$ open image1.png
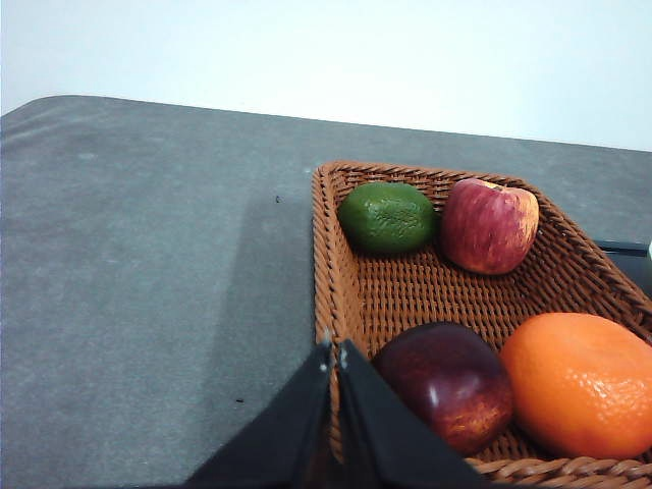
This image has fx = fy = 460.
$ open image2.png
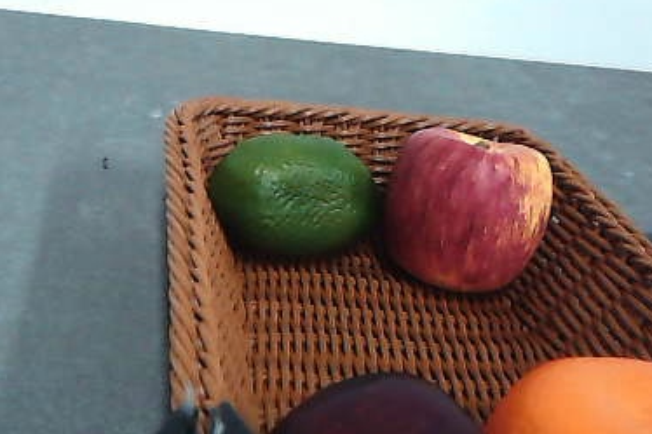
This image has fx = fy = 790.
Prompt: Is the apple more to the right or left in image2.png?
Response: right

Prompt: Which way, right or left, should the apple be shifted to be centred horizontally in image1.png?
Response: left

